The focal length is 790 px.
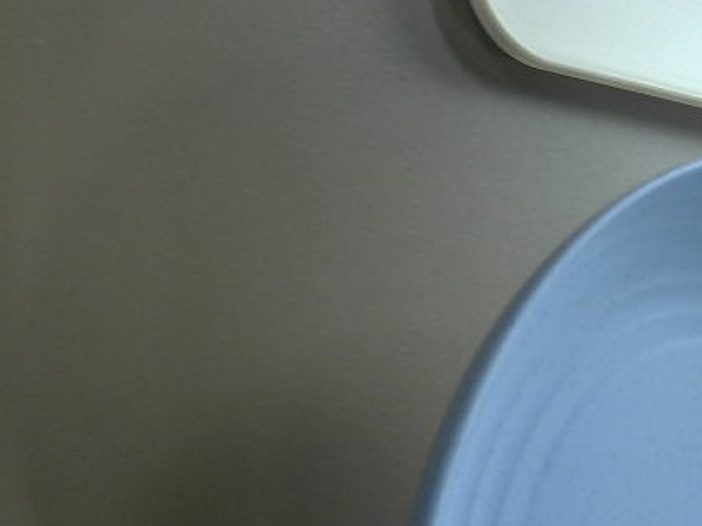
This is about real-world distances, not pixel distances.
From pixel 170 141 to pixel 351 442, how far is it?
0.10 meters

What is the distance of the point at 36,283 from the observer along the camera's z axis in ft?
0.66

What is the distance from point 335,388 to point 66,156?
101 mm

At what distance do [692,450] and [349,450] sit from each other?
0.10 meters

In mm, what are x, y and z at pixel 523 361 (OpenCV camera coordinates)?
(39, 22, 178)

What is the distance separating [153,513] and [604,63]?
8.68 inches

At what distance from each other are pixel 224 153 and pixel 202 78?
2.2 cm

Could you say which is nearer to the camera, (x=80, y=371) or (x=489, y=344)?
(x=489, y=344)

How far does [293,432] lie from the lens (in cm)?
23.0

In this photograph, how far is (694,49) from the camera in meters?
0.32

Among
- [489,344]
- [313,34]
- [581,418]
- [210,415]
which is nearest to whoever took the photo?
[489,344]

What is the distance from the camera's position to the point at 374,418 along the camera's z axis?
9.56 inches

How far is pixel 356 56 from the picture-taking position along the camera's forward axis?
250 millimetres

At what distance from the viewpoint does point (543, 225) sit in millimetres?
281

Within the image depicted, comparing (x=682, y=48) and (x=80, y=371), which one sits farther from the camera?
(x=682, y=48)

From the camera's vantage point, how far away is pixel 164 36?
0.727 feet

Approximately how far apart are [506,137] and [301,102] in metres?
0.08

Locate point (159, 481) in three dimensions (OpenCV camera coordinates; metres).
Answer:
(-0.051, 0.059, 0.211)

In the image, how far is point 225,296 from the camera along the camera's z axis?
8.81 inches

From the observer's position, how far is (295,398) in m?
0.23

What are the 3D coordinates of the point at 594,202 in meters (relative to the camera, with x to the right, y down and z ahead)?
(0.090, -0.023, 0.293)

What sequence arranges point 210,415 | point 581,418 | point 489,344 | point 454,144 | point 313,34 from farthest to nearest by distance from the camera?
point 454,144 > point 313,34 > point 210,415 > point 581,418 > point 489,344

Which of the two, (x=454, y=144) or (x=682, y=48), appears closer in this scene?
(x=454, y=144)
